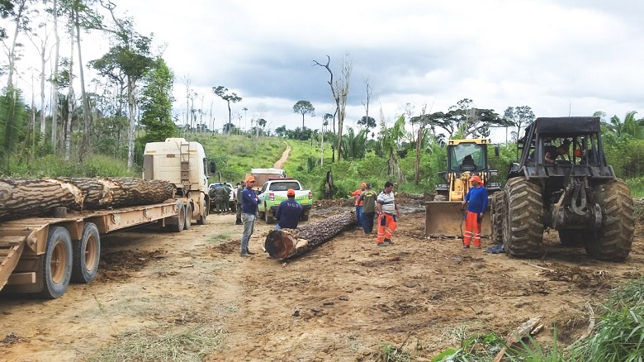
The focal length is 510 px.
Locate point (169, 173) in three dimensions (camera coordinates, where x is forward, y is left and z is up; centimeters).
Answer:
(1645, 494, 25)

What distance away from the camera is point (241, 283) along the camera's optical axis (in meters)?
8.10

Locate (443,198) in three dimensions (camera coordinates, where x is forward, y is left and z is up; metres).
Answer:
(13.90, -3.33, -0.49)

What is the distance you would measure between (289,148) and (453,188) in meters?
59.3

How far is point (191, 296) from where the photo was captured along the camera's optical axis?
279 inches

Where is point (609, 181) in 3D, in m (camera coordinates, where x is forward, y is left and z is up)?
(8.41, -4.76, -0.01)

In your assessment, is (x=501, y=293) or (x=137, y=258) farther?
(x=137, y=258)

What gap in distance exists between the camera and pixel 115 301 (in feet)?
21.6

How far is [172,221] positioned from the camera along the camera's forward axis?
47.8 feet

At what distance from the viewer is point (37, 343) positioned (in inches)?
193

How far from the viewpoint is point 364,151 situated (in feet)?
117

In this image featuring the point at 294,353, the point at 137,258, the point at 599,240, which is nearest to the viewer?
the point at 294,353

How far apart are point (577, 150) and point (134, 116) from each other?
28434 millimetres

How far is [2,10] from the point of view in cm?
2802

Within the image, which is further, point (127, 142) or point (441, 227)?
point (127, 142)

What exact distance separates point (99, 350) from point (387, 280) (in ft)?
13.6

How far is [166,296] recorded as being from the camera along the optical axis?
700 cm

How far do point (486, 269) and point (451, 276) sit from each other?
33.1 inches

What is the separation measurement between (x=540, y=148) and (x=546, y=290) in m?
3.30

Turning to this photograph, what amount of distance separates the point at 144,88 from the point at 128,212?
91.8ft

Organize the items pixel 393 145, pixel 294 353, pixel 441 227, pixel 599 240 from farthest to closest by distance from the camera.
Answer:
1. pixel 393 145
2. pixel 441 227
3. pixel 599 240
4. pixel 294 353

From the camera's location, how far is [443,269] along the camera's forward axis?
8.14 meters

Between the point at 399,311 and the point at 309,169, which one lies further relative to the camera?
the point at 309,169
